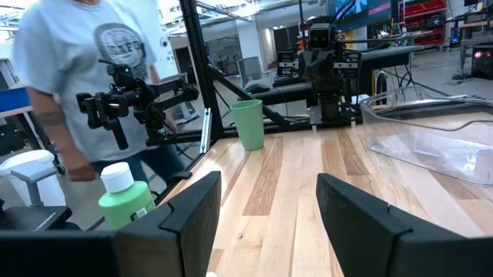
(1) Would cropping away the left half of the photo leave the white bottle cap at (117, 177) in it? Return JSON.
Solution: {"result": "no"}
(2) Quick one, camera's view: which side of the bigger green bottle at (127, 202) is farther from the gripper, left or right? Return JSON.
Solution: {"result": "left"}
